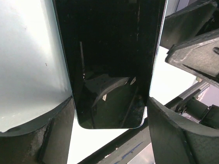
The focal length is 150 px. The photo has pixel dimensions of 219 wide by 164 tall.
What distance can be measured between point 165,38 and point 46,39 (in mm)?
112

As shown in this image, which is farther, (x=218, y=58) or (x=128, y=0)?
(x=218, y=58)

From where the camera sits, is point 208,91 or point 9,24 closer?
point 9,24

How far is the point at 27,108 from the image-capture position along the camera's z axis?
0.405 feet

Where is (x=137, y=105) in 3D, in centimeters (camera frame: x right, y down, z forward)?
(2.7, 2.2, 14.7)

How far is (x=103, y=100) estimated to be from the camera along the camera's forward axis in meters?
0.14

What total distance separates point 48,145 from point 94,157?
0.682 ft

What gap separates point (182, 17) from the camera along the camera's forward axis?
0.14 m

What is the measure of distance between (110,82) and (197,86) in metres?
0.56

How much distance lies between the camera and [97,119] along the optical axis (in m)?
0.16

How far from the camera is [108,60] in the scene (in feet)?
0.39

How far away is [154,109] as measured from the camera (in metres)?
0.12

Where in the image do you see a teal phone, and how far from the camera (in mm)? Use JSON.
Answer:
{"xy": [109, 58], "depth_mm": 118}

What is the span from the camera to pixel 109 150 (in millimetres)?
294

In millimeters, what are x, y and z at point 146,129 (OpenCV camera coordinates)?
(93, 121, 381)

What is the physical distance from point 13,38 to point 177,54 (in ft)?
0.36

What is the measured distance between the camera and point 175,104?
1.516 feet

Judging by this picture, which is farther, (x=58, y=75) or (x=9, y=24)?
(x=58, y=75)
